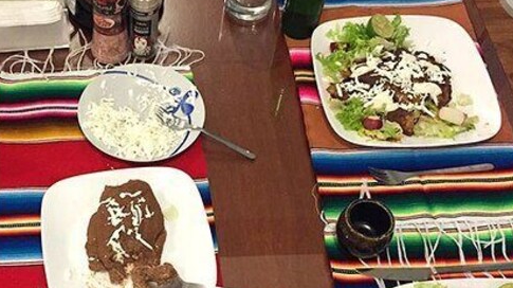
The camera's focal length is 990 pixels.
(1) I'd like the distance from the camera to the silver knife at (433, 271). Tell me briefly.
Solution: 1.30 metres or so.
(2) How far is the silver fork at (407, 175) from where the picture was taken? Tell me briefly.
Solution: The camera is 1.37 metres from the silver fork at (407, 175).
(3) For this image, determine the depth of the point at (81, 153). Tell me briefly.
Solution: 1.39 metres or so.
